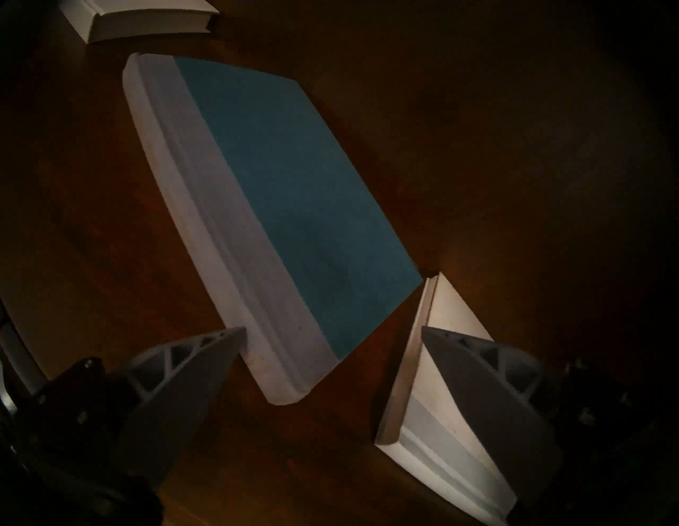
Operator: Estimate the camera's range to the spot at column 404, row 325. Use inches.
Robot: 9.2 in.
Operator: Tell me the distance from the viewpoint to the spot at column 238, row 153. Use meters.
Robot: 0.154 m.
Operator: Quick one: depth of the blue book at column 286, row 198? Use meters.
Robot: 0.164 m.
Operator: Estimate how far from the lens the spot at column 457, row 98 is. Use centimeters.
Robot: 20.1 cm.
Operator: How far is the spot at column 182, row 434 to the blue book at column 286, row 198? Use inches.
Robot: 5.3 in.
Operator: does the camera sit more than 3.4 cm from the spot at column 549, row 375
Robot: Yes.
